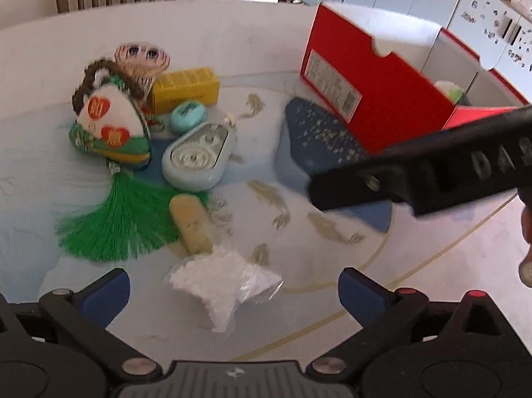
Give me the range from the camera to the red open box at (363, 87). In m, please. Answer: It's about 0.313 meters away.
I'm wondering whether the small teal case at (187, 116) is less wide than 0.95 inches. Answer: no
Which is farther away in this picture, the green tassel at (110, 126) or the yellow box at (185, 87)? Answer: the yellow box
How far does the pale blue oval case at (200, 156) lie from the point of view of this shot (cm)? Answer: 27.2 centimeters.
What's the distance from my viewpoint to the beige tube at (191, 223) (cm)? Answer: Maybe 22.6 centimeters.
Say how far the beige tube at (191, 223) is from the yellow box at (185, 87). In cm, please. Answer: Best guess: 15.2 centimeters.
